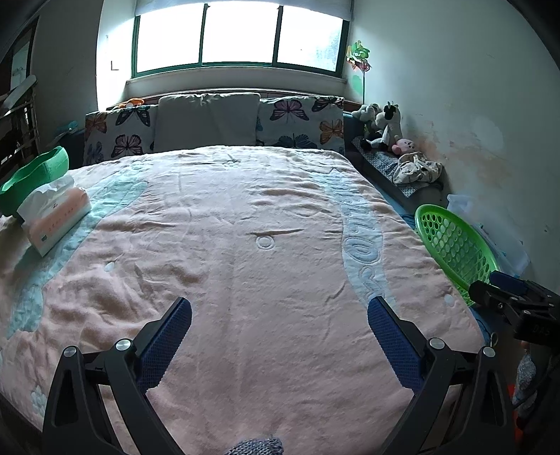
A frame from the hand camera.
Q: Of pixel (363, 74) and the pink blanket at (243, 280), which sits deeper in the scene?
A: Pixel (363, 74)
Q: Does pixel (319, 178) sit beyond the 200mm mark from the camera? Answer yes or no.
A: Yes
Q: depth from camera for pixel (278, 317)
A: 214mm
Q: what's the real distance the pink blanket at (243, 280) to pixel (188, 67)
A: 2131mm
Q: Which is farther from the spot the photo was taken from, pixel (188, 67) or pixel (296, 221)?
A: Pixel (188, 67)
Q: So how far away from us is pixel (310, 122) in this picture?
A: 1169mm
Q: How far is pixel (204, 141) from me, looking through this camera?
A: 1068mm
